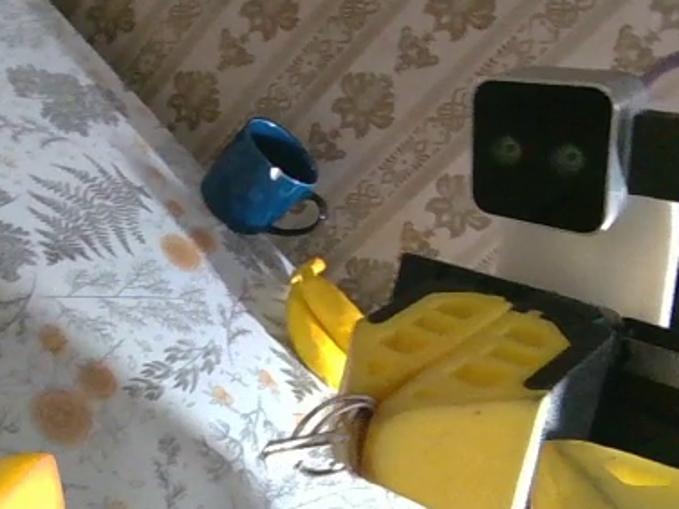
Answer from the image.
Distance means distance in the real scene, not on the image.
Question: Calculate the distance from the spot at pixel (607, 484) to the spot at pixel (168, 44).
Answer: It's about 75.9 cm.

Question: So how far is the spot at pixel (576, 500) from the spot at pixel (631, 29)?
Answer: About 63.1 cm apart.

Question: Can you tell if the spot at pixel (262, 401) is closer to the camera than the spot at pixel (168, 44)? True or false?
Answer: true

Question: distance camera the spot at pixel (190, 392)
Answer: Depth: 50.6 cm.

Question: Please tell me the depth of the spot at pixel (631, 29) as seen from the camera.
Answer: Close to 62.7 cm.

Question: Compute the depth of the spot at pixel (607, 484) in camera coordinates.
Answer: Maybe 8.0 cm.

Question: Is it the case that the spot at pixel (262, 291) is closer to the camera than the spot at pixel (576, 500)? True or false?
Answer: false

